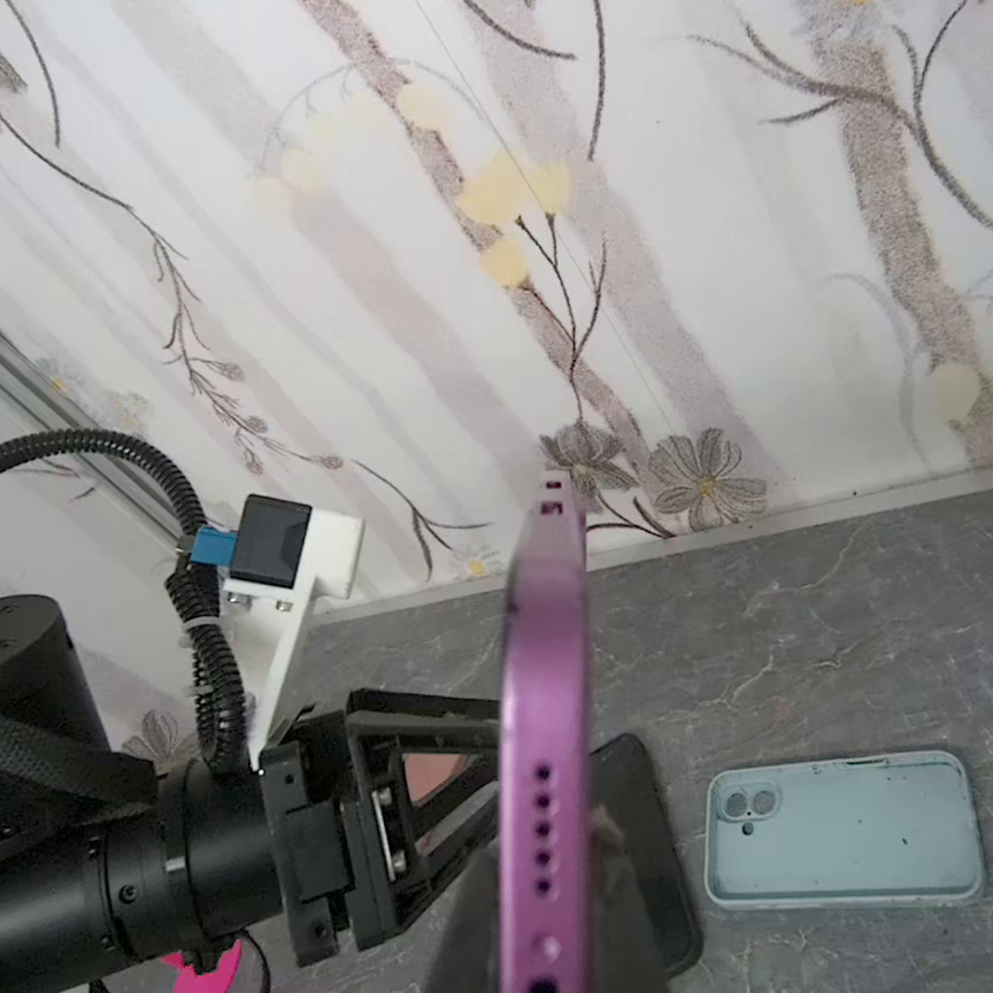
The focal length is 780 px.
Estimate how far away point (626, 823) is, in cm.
51.5
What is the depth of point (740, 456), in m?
0.648
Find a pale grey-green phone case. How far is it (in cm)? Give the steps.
Pixel: (849, 831)
Endpoints: (707, 831), (976, 827)
Size in the image = sqrt((976 - 707)^2 + (831 - 827)^2) = 269 px
Actual size ≈ 14.9 cm
Depth = focal length * actual size / size in the image = 780 * 14.9 / 269 = 43.2 cm
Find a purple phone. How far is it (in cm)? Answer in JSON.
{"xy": [551, 648], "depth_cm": 7.2}
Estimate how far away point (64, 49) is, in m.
0.572
